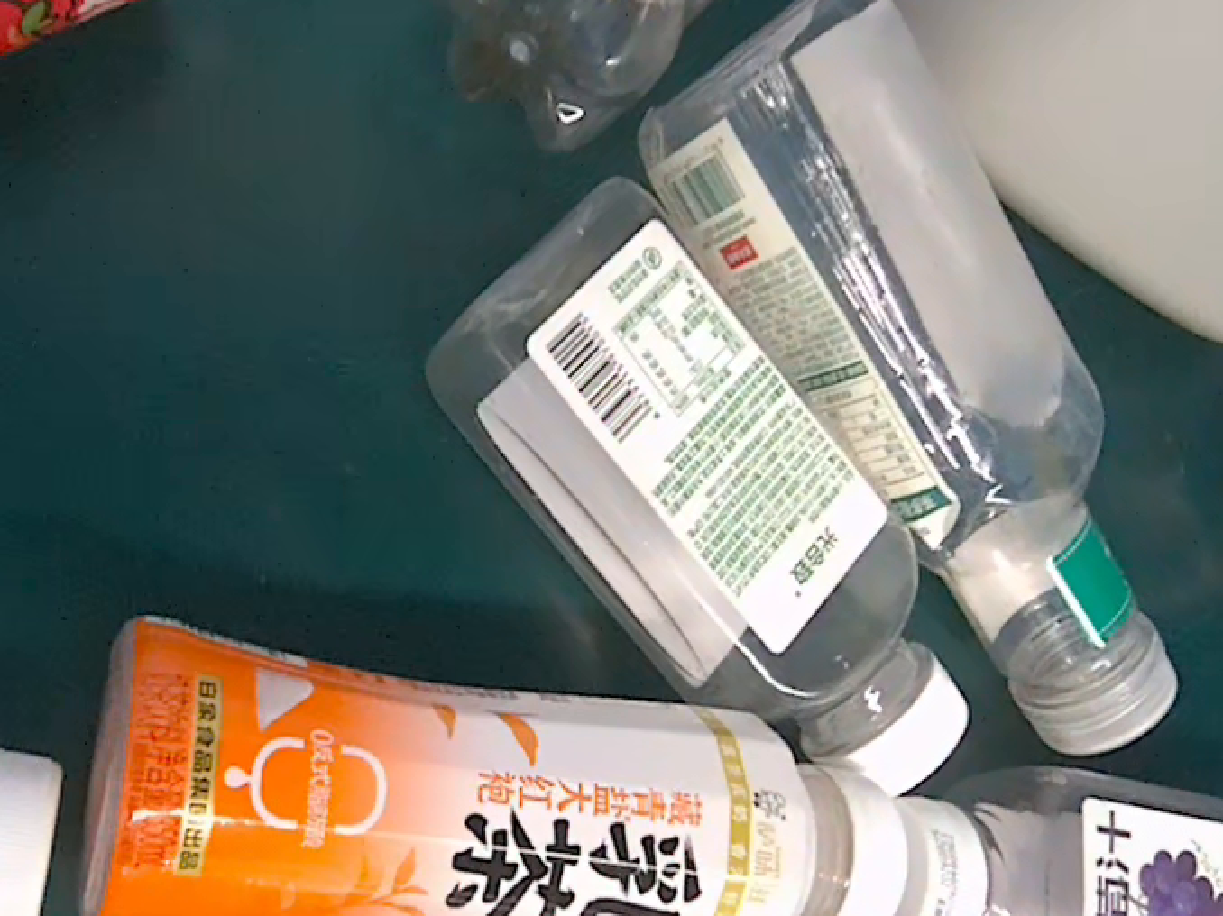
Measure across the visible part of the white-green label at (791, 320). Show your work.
Real size ≈ 11.1 cm
Edges: (686, 148), (927, 543)
Size in the image = √((927 − 686)² + (543 − 148)²) = 463 px
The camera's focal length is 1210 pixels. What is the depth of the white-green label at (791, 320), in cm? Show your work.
Depth = focal length × real size ÷ size in the image = 1210 × 11.1 ÷ 463 = 29.0 cm
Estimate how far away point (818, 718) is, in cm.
29.7
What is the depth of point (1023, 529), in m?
0.308
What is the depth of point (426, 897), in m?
0.240
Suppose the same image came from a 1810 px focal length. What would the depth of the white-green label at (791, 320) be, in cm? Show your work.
Depth = focal length × real size ÷ size in the image = 1810 × 11.1 ÷ 463 = 43.4 cm
